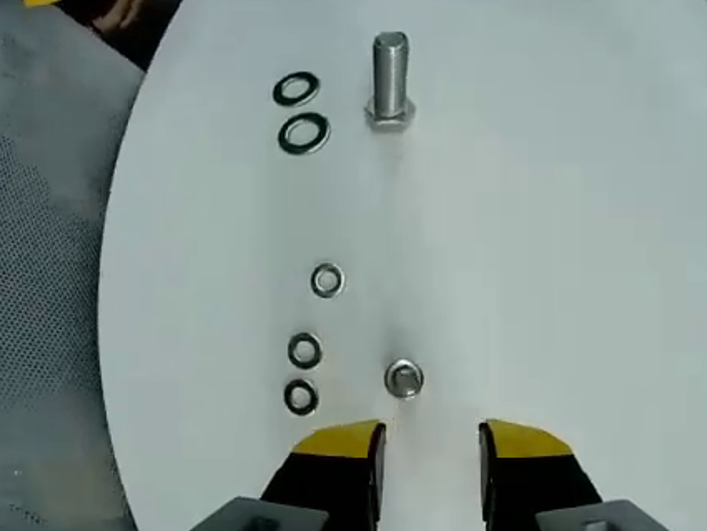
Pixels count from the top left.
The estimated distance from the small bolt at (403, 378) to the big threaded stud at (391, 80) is 17cm.
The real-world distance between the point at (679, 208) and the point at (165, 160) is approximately 41cm.
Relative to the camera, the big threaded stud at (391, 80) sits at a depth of 18cm.
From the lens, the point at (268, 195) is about 22cm away.
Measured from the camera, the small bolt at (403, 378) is 18cm away.
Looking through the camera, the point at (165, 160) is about 24cm away.
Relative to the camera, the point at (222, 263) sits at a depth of 21cm.
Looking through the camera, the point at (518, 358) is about 17cm away.
